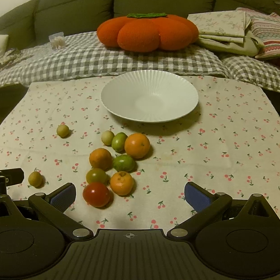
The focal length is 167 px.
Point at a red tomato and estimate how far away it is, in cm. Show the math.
Location: (96, 194)
Edges: (88, 184), (106, 205)
Size in the image = sqrt((106 - 88)^2 + (205 - 184)^2) = 28 px
True size: about 3.8 cm
Distance = focal length * true size / size in the image = 167 * 3.8 / 28 = 22.7 cm
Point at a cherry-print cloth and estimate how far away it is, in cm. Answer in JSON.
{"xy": [231, 132], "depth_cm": 30.0}
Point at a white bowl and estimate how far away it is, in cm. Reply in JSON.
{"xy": [149, 78], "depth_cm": 40.7}
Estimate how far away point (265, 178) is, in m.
0.222
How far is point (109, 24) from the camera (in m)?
0.444
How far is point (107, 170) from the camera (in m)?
0.270
